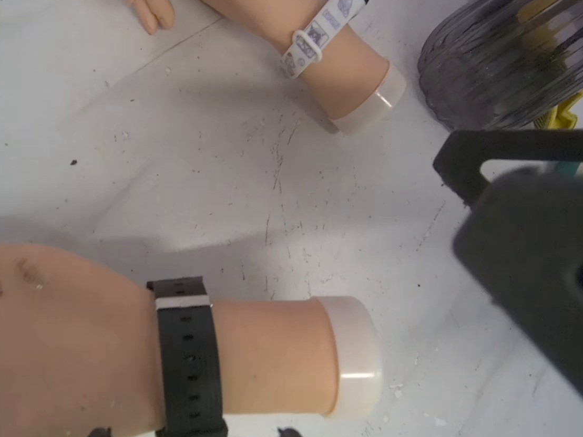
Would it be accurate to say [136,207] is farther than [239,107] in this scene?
No

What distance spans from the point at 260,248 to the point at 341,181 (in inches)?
3.34

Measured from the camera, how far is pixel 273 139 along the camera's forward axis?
0.255m

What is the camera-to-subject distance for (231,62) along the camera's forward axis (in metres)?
0.256

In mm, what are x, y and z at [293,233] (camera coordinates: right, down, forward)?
(-1, 10, 242)

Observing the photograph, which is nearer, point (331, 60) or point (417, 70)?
point (331, 60)

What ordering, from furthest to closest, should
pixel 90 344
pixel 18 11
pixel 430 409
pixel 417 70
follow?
1. pixel 417 70
2. pixel 430 409
3. pixel 18 11
4. pixel 90 344

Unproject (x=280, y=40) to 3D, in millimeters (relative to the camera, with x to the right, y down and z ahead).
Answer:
(-9, -100, 227)

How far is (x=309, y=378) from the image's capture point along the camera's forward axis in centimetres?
14.4

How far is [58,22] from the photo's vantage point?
196 millimetres

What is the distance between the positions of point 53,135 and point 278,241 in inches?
5.81

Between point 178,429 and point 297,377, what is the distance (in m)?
0.050

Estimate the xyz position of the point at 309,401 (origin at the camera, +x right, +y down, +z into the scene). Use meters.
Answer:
(0.006, 0.070, 0.146)

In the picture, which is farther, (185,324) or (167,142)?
(167,142)

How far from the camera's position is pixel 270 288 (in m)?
0.222

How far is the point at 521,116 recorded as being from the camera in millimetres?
336

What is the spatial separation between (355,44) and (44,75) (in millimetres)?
187

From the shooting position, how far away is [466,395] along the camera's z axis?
0.917 feet

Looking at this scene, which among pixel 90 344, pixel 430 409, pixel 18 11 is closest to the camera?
pixel 90 344

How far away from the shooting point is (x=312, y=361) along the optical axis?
0.475 ft

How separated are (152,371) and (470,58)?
319 mm

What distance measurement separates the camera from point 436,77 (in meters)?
0.342

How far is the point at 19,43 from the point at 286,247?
0.198 m
